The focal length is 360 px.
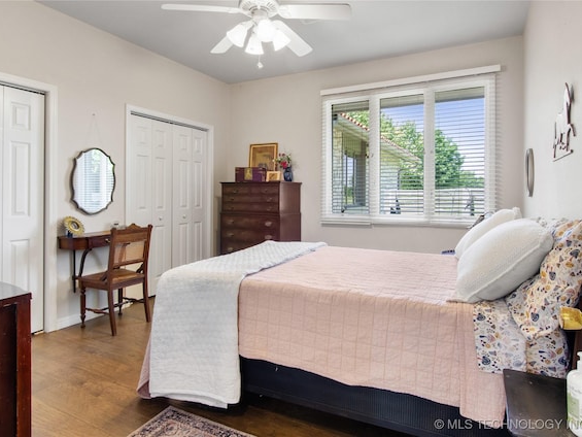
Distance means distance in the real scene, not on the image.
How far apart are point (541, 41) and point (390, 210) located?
2107 millimetres

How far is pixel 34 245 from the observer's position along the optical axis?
305 centimetres

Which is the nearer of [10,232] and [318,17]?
[318,17]

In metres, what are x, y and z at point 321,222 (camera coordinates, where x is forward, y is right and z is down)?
(4.56, 0.39, 0.05)

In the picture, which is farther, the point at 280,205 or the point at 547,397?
the point at 280,205

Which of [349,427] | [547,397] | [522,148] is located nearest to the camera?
[547,397]

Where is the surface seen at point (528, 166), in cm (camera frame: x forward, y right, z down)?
(297, 196, -43)

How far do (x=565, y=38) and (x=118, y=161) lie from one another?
3.66 metres

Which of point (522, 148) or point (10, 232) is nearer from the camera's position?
point (10, 232)

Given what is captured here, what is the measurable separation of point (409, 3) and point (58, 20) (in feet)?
9.82

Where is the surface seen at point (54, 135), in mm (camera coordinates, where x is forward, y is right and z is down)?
(3103, -2036, -712)

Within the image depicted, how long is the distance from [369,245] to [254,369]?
2.71 m

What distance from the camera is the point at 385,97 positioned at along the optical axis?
4167 mm

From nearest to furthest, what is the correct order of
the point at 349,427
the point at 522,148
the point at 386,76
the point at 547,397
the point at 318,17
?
the point at 547,397, the point at 349,427, the point at 318,17, the point at 522,148, the point at 386,76

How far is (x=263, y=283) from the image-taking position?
1808mm

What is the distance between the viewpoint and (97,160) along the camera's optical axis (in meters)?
3.46

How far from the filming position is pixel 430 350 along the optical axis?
1.43 metres

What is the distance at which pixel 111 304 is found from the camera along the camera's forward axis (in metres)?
2.98

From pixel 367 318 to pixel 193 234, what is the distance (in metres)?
3.53

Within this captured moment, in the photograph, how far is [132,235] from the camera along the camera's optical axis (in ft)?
10.2

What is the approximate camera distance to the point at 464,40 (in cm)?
367

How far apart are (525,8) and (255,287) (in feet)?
10.7

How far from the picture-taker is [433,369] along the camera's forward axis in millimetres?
1419
